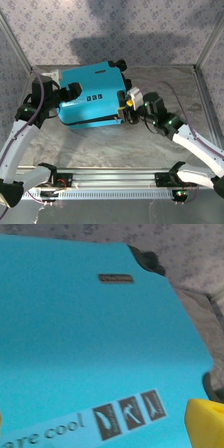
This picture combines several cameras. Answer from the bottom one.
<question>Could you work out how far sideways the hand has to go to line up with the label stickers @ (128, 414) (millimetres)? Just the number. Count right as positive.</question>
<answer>35</answer>
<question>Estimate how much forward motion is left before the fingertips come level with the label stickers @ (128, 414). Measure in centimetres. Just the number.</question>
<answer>8.2</answer>
